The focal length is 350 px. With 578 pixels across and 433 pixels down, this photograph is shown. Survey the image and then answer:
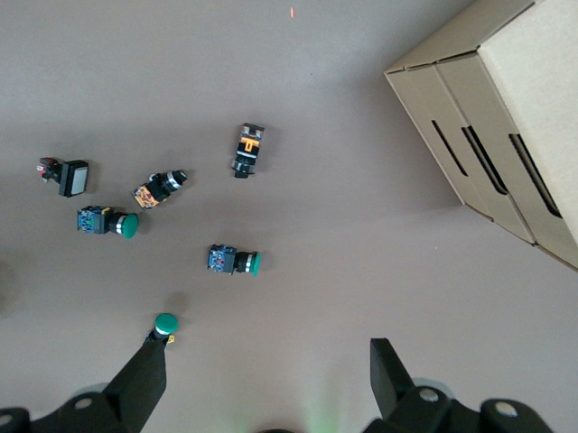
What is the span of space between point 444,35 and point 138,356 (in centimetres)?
42.2

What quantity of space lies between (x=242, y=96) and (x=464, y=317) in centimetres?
52.4

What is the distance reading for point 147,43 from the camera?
462 millimetres

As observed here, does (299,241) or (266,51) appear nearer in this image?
(266,51)

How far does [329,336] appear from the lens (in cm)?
62.0

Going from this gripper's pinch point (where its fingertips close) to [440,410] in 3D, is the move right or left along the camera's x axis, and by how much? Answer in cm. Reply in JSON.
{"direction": "right", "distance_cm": 5.2}

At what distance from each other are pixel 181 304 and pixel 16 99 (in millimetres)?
384

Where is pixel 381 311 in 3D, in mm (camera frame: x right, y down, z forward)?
(157, 163, 606)

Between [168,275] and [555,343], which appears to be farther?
[555,343]

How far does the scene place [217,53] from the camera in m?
0.468

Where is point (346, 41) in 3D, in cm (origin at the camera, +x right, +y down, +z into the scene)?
(7.4, -23.8, 46.6)

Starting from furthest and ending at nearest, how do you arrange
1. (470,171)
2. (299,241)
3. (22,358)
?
(22,358) → (299,241) → (470,171)

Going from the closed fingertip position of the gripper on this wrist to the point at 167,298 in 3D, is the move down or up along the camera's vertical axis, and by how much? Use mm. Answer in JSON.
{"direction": "down", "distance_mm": 76}

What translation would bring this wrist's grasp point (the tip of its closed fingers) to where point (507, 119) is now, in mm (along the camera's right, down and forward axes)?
(179, -137, 106)

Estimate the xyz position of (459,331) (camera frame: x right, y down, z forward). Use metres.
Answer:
(0.302, 0.204, 0.623)

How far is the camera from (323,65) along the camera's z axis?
47.5 centimetres

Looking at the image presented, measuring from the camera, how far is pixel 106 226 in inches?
20.38

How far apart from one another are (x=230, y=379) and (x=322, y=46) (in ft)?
1.909

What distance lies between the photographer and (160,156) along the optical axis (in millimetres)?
511

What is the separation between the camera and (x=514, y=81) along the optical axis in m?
0.250

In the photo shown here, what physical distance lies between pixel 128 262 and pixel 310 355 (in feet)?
1.164

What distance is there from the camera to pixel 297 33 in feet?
1.516

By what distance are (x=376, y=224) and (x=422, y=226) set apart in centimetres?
7.5

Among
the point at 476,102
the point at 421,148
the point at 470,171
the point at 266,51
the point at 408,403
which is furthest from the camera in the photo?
the point at 421,148

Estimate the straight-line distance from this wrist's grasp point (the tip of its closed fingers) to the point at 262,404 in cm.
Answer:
58.9

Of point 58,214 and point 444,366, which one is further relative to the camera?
point 444,366

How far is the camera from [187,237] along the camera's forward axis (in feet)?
1.814
